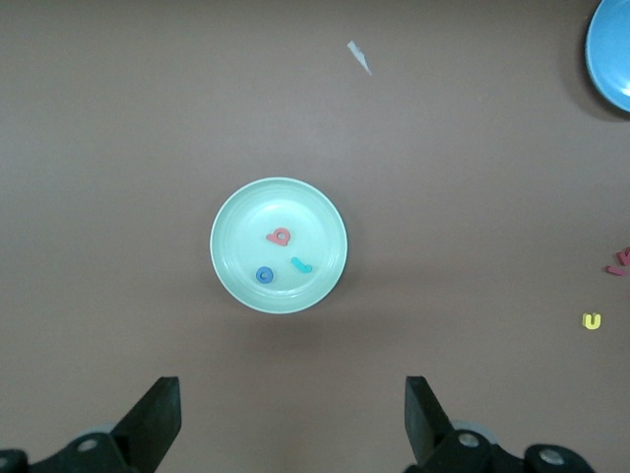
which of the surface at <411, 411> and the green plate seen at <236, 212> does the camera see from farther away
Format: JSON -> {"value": "green plate seen at <236, 212>"}
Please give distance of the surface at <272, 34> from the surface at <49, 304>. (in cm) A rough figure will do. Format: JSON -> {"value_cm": 53}
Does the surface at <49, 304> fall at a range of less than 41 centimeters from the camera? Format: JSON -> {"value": false}
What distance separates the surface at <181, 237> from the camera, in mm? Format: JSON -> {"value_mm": 574}
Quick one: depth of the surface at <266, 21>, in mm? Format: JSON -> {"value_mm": 539}
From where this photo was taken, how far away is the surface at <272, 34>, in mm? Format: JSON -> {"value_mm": 542}
